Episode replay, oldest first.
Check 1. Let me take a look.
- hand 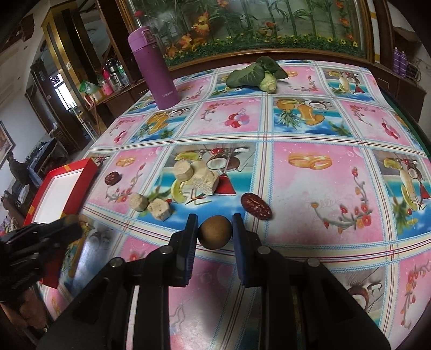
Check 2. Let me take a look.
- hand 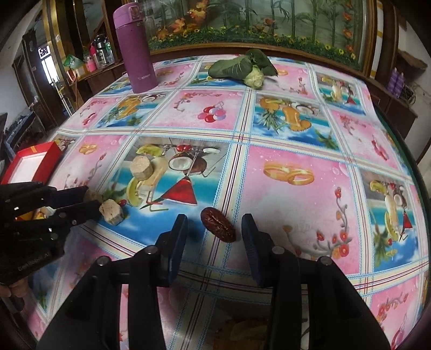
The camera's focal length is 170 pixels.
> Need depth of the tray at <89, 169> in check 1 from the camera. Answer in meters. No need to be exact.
0.26 m or so.
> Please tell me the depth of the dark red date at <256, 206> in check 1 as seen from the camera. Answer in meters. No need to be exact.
Somewhere near 0.14 m.
